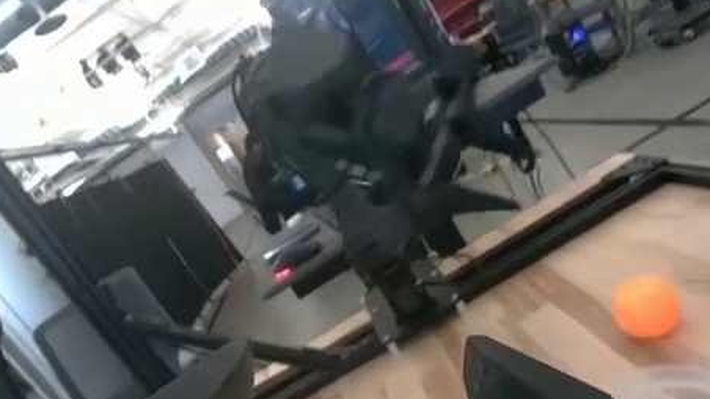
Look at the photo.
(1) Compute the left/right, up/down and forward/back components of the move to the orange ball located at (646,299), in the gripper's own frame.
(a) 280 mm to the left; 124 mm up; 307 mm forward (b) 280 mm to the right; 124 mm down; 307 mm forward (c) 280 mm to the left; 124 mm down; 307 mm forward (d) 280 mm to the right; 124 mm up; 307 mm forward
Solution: (b) 280 mm to the right; 124 mm down; 307 mm forward
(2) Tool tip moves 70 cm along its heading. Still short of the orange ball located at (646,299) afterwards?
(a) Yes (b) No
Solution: (b) No
